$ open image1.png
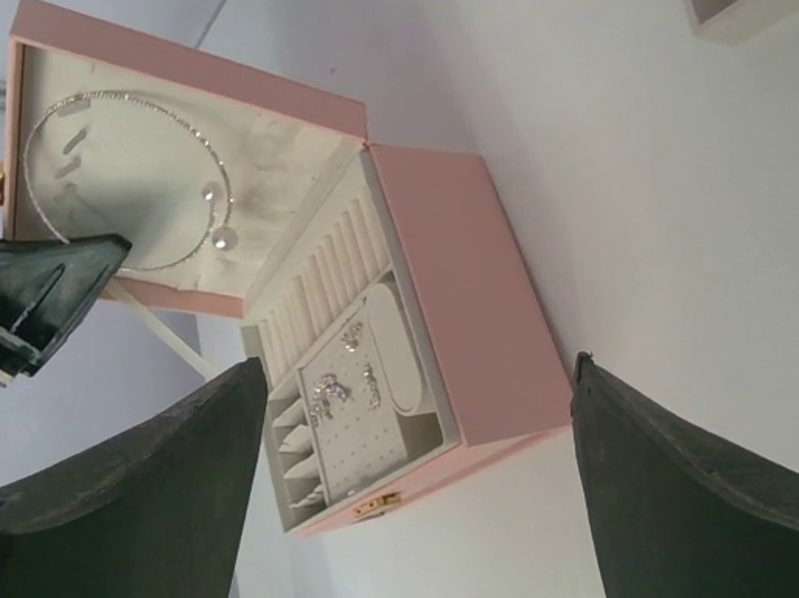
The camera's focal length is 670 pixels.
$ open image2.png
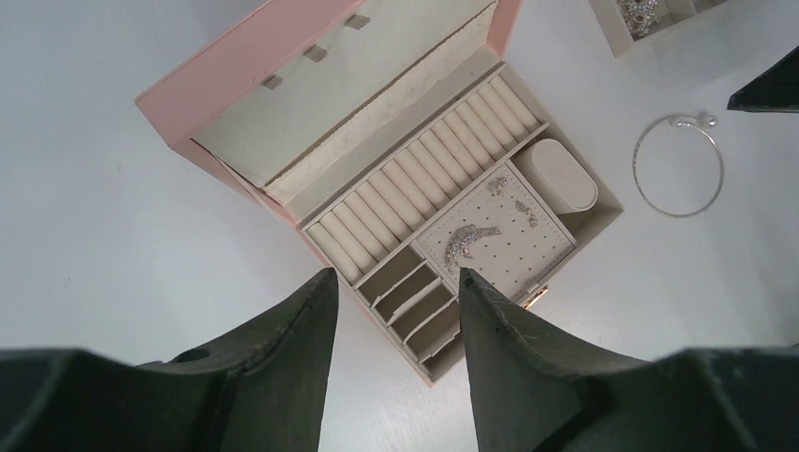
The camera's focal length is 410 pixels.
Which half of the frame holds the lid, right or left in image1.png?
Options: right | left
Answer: left
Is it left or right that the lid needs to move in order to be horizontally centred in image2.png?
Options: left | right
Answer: left
